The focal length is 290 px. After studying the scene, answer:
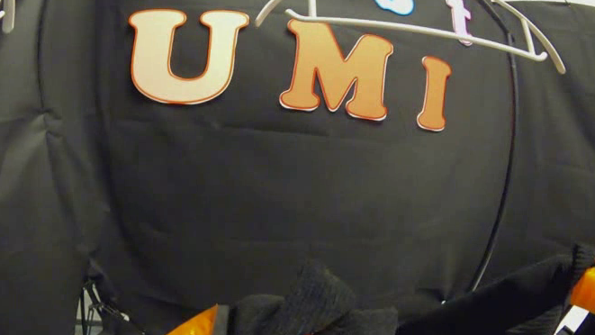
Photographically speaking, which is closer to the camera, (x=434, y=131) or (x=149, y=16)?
(x=149, y=16)

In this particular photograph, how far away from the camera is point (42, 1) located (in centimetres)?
44.4

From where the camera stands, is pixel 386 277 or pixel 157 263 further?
pixel 386 277

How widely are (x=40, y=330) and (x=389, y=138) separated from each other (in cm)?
123.0

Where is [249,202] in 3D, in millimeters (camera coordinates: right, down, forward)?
(-126, 106, 758)

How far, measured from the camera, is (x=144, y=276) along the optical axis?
74.7cm

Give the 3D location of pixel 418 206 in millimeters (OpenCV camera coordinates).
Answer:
(411, 142, 903)

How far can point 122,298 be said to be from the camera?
744mm

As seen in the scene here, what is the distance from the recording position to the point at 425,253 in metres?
0.958

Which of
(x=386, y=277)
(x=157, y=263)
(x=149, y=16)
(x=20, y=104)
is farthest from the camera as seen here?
(x=386, y=277)

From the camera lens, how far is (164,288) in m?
0.761

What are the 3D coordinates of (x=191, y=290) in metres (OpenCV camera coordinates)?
(-0.315, 0.438, 0.776)

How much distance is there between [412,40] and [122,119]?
90.6 cm

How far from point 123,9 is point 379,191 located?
96.0 centimetres

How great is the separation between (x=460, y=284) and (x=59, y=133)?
5.397 ft

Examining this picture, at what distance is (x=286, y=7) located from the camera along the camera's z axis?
27.47 inches

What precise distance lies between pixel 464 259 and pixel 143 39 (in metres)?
1.460

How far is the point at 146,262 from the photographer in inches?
28.94

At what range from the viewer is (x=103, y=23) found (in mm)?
576

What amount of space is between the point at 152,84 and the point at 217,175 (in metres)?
0.325

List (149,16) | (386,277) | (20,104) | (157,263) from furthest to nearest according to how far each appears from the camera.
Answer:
(386,277) → (157,263) → (149,16) → (20,104)

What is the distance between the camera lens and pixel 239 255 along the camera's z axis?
0.783 meters

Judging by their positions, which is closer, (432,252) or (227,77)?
(227,77)
